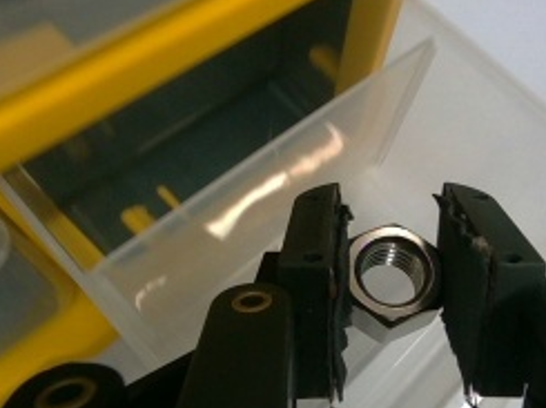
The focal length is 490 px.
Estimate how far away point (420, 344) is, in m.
0.203
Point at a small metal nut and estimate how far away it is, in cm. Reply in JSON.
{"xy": [388, 246], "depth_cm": 9.3}
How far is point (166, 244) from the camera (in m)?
0.116
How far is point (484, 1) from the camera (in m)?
0.308
